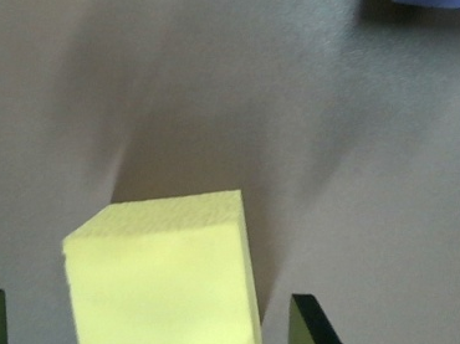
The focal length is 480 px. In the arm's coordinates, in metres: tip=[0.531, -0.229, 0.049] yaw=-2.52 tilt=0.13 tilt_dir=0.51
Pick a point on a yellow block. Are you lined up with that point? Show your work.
Yellow block: pixel (164, 324)
Where the gripper would land: (148, 318)
Offset right in the picture: about 0.006 m
Offset up in the picture: about 0.000 m
Picture right, in the arm's axes = (cos(yaw), sin(yaw)) = (cos(-2.52), sin(-2.52)) = (-0.813, -0.582)
Picture up, in the arm's axes = (-sin(yaw), cos(yaw)) = (0.582, -0.813)
Move = offset right * picture right + offset up * picture up = 0.006 * (-0.813, -0.582) + 0.000 * (0.582, -0.813) = (-0.005, -0.003) m
Target = tip + move = (0.531, -0.229) + (-0.005, -0.003) = (0.526, -0.232) m
Distance to move = sqrt((-0.005)^2 + (-0.003)^2) = 0.006 m
Lined up (within 0.02 m)? 0.006 < 0.02, so yes
